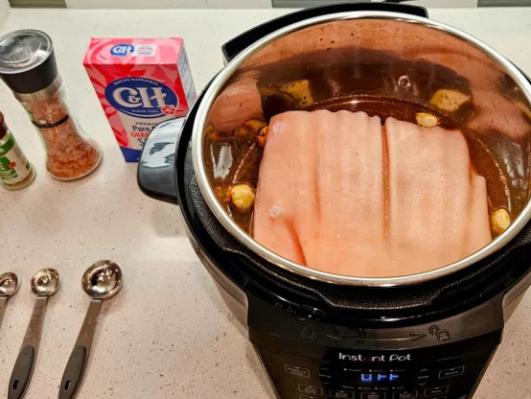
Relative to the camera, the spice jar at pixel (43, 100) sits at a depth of 67 centimetres.
